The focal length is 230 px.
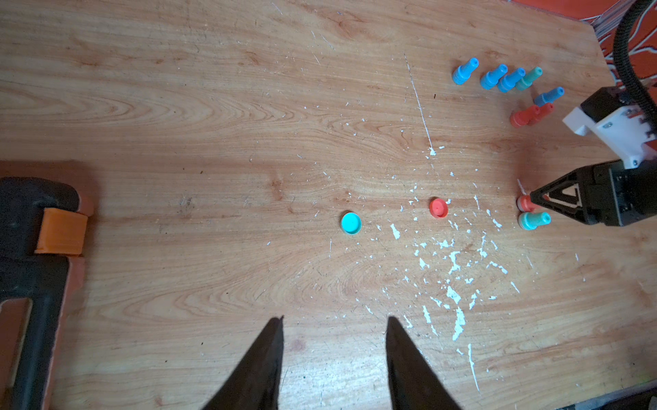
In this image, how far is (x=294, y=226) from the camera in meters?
0.28

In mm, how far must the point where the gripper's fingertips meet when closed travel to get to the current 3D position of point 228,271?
196

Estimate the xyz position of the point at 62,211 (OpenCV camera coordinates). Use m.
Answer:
(-0.226, 0.010, 0.193)

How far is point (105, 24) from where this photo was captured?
0.28m

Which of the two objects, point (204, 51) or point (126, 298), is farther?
point (204, 51)

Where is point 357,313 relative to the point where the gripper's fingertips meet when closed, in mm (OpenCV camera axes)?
(31, 78, 180)

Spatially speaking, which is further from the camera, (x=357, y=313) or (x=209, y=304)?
(x=357, y=313)

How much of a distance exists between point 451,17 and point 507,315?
0.51 m

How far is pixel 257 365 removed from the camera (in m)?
0.07

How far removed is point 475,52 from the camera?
44.6 cm

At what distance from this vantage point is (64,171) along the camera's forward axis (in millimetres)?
239

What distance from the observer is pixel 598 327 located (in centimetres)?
35.6

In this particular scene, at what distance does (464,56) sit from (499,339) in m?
0.45

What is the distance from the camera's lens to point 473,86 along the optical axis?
0.42 m

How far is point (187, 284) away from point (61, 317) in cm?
9.2

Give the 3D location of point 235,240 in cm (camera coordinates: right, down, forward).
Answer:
(-11.0, 4.4, 26.3)

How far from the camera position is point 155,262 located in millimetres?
240

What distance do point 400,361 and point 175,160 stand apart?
29.6 cm

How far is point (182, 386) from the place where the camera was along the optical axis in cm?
22.1

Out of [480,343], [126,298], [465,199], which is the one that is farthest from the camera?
[465,199]

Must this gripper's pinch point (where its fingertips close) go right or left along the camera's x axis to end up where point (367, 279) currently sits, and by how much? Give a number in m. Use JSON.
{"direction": "right", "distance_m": 0.044}

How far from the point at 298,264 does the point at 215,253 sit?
0.302ft

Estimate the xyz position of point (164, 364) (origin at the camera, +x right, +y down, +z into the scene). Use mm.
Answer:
(-161, 150, 222)

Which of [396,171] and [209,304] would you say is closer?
[209,304]

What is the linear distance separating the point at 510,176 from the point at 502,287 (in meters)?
0.17

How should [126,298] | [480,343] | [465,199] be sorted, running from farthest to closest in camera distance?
[465,199], [480,343], [126,298]

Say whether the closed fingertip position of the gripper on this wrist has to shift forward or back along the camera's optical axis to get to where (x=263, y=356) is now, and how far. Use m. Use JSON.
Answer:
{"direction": "back", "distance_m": 0.023}
